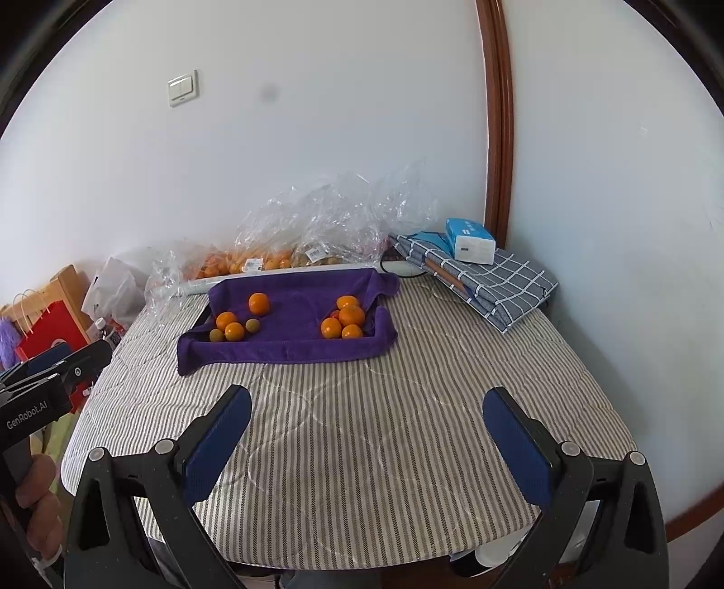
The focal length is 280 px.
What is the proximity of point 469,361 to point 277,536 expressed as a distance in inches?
13.21

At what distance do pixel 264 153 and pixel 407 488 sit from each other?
71.2cm

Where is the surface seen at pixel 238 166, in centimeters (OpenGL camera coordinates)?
(-32.0, 35.1, -57.5)

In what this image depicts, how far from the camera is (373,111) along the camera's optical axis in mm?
545

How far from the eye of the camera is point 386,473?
0.843 ft

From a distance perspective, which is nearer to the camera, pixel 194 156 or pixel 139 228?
pixel 194 156

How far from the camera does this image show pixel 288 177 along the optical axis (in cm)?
61.1

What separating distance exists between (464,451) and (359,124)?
0.676 metres

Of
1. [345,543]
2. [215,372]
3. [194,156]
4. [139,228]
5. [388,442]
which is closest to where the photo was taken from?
[345,543]

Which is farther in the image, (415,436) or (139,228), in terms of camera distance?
(139,228)

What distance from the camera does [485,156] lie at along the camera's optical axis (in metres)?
0.626

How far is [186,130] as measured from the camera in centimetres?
48.8

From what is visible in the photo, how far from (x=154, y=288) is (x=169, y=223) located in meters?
0.245

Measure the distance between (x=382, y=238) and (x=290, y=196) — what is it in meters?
0.268

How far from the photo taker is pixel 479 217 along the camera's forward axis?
725mm

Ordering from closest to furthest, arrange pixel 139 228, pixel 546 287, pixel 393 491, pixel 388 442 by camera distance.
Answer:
1. pixel 393 491
2. pixel 388 442
3. pixel 546 287
4. pixel 139 228

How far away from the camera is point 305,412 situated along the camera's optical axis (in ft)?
1.072

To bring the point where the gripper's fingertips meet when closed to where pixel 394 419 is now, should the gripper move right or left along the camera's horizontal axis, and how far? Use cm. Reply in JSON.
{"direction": "right", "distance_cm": 3.2}

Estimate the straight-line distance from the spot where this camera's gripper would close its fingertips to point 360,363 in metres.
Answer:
0.268

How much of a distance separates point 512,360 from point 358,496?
288mm

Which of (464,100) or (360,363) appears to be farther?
(464,100)

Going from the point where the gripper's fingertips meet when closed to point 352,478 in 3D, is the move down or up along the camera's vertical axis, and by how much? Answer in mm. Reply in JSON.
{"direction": "down", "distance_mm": 142}

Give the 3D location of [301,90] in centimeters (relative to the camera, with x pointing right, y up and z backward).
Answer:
(-15.6, 51.1, -49.5)

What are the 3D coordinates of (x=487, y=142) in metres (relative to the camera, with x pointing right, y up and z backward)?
(0.323, 0.448, -0.603)

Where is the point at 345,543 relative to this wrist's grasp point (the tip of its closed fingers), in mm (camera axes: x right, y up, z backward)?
(-22, -186, -65)

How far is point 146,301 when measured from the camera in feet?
1.561

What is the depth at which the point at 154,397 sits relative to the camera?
1.101ft
